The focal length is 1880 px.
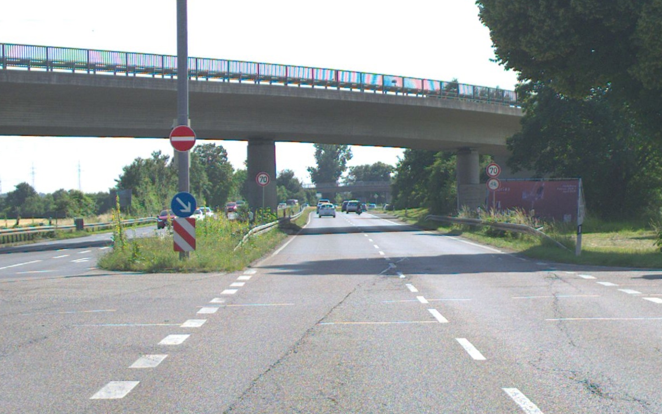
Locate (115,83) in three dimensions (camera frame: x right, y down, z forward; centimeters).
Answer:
(-896, -507, 7863)

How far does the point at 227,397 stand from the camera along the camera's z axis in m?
14.9

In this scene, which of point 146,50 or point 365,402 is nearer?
point 365,402

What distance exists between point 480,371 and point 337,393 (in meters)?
2.30

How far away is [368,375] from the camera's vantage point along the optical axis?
16686mm

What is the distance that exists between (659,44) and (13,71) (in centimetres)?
2983

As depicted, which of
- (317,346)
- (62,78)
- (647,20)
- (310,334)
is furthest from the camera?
(62,78)

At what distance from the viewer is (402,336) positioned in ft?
70.6

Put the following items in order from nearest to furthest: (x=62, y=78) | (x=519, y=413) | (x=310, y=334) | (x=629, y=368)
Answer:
1. (x=519, y=413)
2. (x=629, y=368)
3. (x=310, y=334)
4. (x=62, y=78)

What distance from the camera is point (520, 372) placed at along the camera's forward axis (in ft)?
55.3

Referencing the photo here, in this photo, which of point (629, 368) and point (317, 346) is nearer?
point (629, 368)

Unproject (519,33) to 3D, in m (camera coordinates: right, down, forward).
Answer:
(5.34, -4.85, 53.20)

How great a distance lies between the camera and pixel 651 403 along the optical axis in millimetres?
14354

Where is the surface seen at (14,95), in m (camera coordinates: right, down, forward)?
(-12.93, -4.52, 77.27)

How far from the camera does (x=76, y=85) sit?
7691cm

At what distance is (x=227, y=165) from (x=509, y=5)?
14.0 metres

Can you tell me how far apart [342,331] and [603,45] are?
3269 centimetres

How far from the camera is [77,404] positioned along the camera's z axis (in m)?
14.3

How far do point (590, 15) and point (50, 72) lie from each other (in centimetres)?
2816

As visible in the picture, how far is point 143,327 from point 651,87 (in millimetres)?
33635

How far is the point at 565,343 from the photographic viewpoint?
2052 centimetres

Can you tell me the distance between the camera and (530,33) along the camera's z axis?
2093 inches
